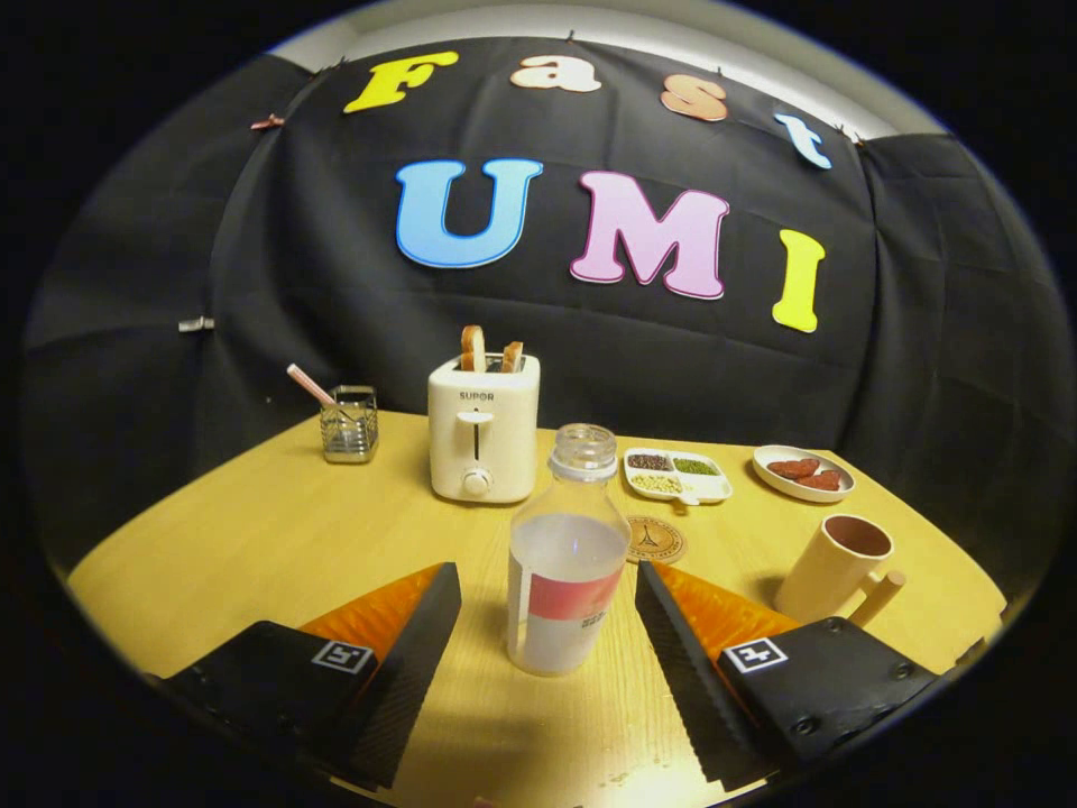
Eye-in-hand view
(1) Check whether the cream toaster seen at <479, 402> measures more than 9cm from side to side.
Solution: Yes.
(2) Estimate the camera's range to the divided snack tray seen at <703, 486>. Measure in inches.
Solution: 19.2in.
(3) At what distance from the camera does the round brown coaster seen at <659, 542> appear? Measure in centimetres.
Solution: 35.5cm.
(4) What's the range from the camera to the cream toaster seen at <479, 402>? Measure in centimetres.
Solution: 36.1cm.
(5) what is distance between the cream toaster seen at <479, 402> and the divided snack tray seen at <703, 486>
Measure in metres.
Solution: 0.340m.
